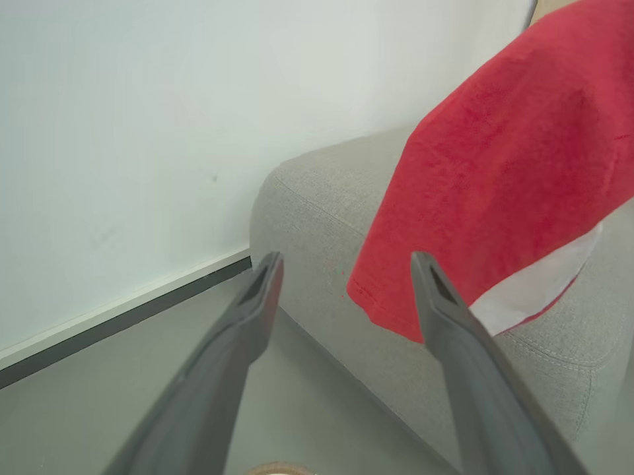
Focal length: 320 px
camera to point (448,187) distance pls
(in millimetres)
197mm
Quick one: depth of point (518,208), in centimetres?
16.8cm
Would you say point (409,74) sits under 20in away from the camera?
nope
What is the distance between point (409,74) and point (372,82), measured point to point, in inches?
5.9in
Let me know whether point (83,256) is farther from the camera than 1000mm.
nope
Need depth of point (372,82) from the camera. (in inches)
30.5in
